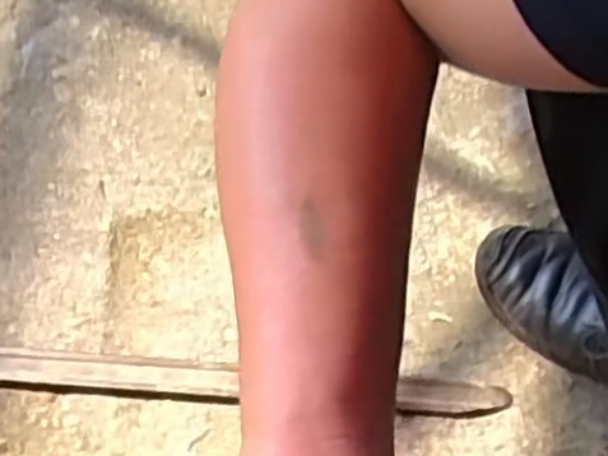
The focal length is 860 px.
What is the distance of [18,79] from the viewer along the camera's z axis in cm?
73.0

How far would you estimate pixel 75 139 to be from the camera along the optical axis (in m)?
0.720

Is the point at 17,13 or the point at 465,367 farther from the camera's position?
the point at 17,13

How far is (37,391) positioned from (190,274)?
0.481 ft

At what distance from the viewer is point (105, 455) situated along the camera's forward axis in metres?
0.632

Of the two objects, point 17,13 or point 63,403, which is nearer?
point 63,403

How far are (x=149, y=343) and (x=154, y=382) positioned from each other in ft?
0.111

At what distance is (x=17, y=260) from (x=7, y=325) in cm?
5.2

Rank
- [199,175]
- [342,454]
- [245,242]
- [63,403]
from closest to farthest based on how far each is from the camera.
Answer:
[342,454] → [245,242] → [63,403] → [199,175]

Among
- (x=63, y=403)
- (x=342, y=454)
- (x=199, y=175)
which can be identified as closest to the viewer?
(x=342, y=454)

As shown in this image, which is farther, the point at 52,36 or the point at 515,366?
the point at 52,36

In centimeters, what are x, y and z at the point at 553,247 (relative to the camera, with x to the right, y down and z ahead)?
(18.8, 1.5, 65.0)

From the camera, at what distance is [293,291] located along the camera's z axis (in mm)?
276

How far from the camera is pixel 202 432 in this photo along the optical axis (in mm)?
639

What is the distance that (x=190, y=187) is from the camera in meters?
0.710

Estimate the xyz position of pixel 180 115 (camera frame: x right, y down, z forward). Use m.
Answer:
(-0.106, -0.096, 0.731)

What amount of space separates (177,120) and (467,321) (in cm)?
29.3

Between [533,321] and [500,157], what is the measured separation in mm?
151

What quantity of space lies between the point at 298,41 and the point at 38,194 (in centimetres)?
44.9

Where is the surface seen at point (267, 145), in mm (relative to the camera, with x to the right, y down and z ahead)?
(-13, -29, 299)

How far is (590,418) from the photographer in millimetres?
647

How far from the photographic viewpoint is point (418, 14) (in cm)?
31.7

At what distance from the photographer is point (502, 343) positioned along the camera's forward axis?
26.26 inches
